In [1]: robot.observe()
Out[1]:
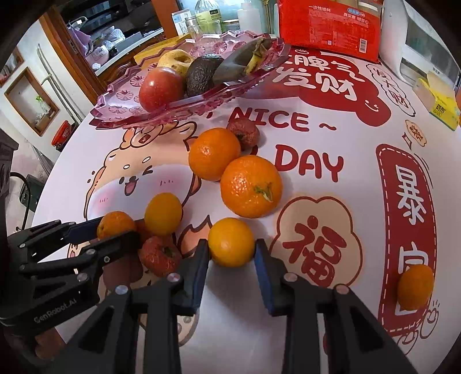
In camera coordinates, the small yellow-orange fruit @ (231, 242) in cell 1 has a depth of eleven centimetres.
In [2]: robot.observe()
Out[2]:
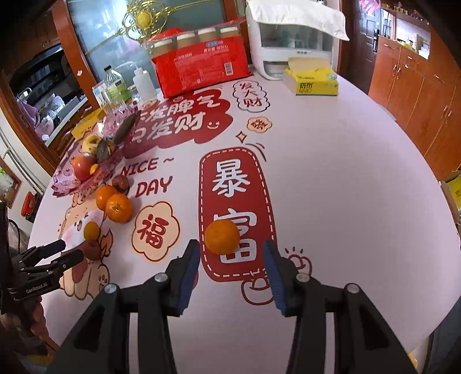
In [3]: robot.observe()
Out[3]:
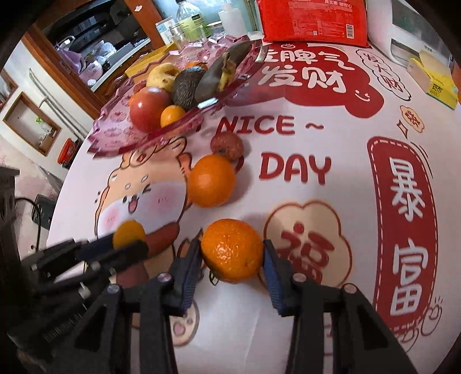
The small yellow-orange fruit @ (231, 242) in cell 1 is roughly three centimetres across.
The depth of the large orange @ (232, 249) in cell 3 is ten centimetres.
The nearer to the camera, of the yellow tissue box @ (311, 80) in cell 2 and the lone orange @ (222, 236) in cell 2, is the lone orange.
